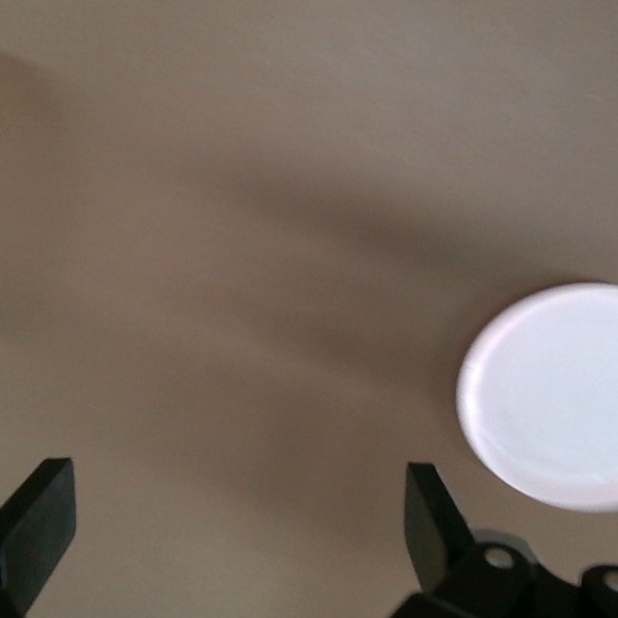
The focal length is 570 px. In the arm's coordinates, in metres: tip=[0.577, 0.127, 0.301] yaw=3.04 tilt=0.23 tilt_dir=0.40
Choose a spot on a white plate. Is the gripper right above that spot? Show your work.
White plate: at (593, 398)
Where the gripper would land: (339, 261)
Gap right in the image ≈ 0.203 m
Gap up in the image ≈ -0.107 m
Image right, in the arm's axes = (cos(yaw), sin(yaw)) = (cos(3.04), sin(3.04)) = (-0.995, 0.101)
Image up, in the arm's axes = (-sin(yaw), cos(yaw)) = (-0.101, -0.995)
Move = gap right × image right + gap up × image up = 0.203 × (-0.995, 0.101) + (-0.107) × (-0.101, -0.995) = (-0.191, 0.127) m
Goal = tip + move = (0.577, 0.127) + (-0.191, 0.127) = (0.386, 0.254) m
Length of the move = √((-0.191)² + 0.127²) = 0.229 m
Lined up (within 0.02 m)? 0.229 ≥ 0.02, so no
